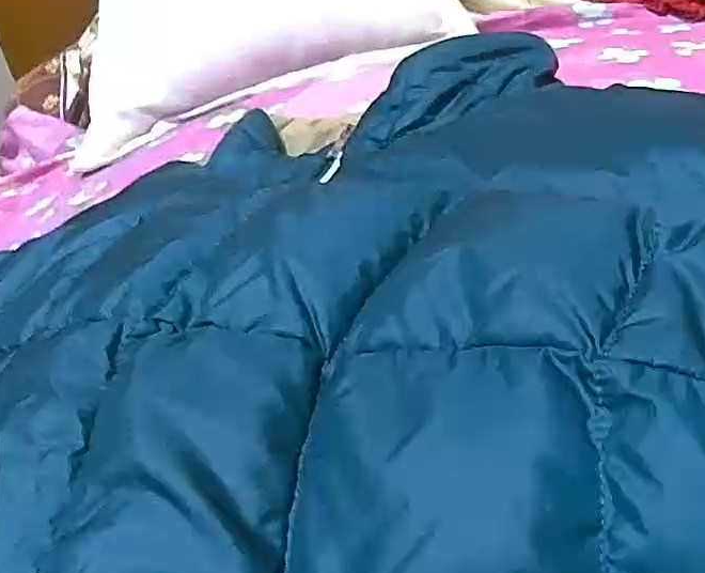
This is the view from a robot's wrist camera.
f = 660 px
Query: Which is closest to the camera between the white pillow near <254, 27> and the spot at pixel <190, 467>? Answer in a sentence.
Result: Looking at the white pillow near <254, 27> and the spot at pixel <190, 467>, the camera sits closer to the spot at pixel <190, 467>.
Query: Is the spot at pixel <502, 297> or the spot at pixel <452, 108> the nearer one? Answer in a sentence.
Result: Between the spot at pixel <502, 297> and the spot at pixel <452, 108>, the one that comes first in depth is the spot at pixel <502, 297>.
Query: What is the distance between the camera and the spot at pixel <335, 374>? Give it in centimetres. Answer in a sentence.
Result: From the lens, the spot at pixel <335, 374> is about 14.8 cm away.
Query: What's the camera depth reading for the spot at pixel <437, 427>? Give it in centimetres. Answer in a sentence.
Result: In camera coordinates, the spot at pixel <437, 427> has a depth of 12.2 cm.
